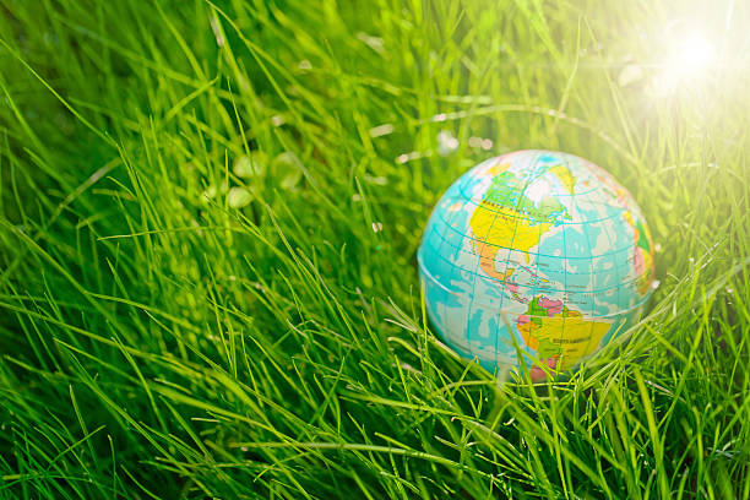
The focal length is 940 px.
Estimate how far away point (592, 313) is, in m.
0.396
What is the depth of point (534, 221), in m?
0.396
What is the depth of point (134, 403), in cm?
43.2
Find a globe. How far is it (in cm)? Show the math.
Position in the image: (534, 261)
Edges: (427, 300), (645, 222)
Apparent size = √((645 − 427)² + (300 − 222)²) = 232 px
Actual size ≈ 9.9 cm
Depth = focal length × actual size / apparent size = 940 × 9.9 / 232 = 40.1 cm
